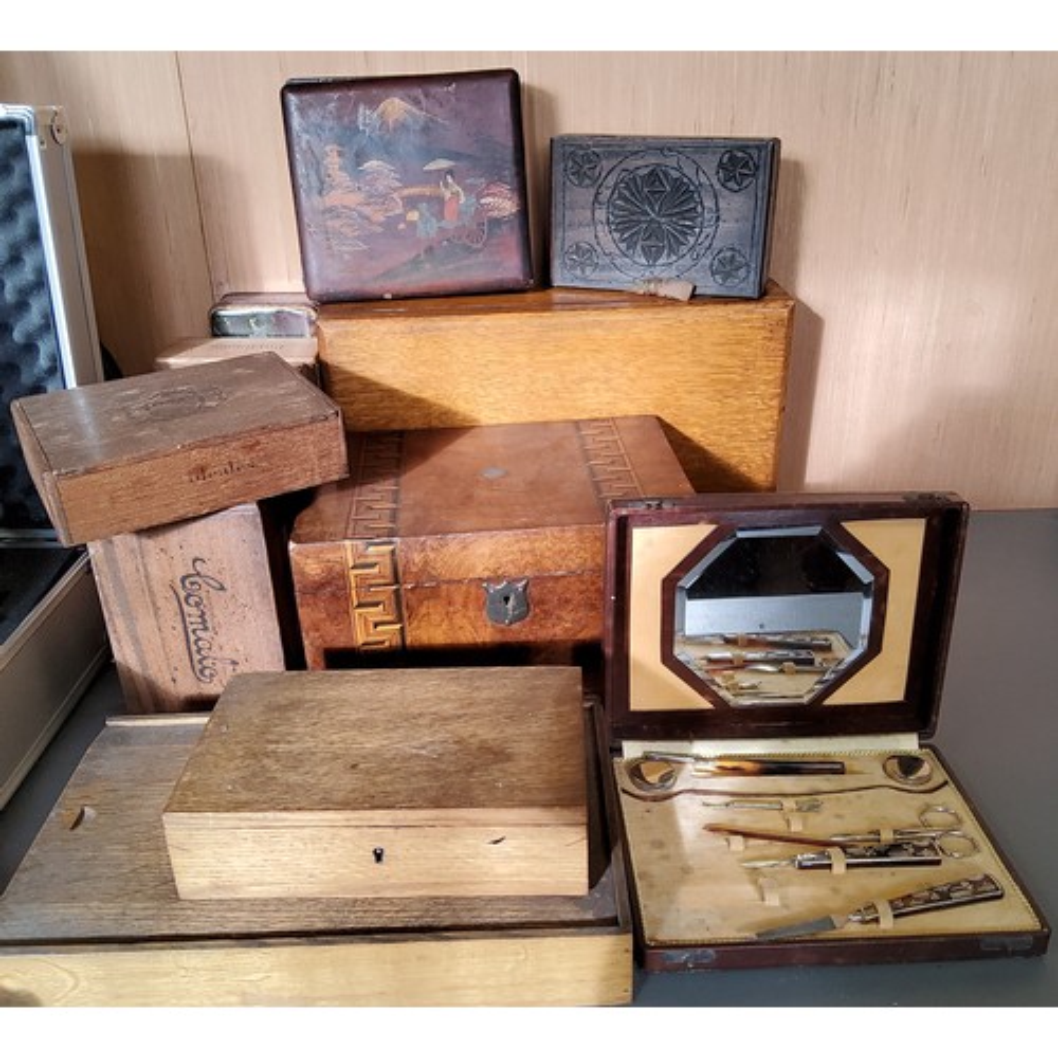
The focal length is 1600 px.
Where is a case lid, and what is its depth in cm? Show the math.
Pixel: (779, 612)
Endpoints: (606, 633), (953, 595)
Size in the image = √((953 - 606)² + (633 - 595)²) = 349 px
True size ≈ 21.5 cm
Depth = focal length · true size / size in the image = 1600 · 21.5 / 349 = 98.6 cm
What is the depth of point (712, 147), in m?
1.120
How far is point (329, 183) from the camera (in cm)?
112.3
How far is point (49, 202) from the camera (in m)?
1.092
